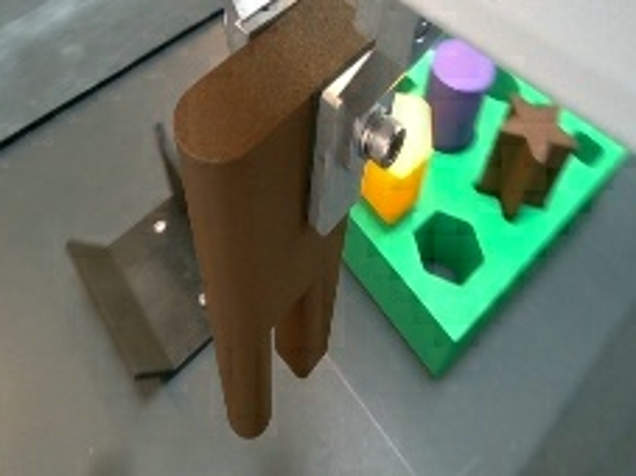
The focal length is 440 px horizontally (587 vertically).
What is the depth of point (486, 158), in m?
0.346
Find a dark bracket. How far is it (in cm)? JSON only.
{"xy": [147, 287], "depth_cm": 38.2}
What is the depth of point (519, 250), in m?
0.332
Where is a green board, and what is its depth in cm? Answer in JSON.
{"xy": [427, 301], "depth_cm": 31.6}
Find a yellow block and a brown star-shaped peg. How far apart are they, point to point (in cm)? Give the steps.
Yellow block: pixel (396, 189), depth ≈ 31.3 cm
Brown star-shaped peg: pixel (530, 152), depth ≈ 30.8 cm
Gap in the image plane ≈ 9.7 cm
Depth gap = 31.3 - 30.8 = 0.5 cm
Total distance = √(gap in the image plane² + depth gap²) = √(9.7² + 0.5²) = 9.7 cm
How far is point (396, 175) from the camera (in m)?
0.304
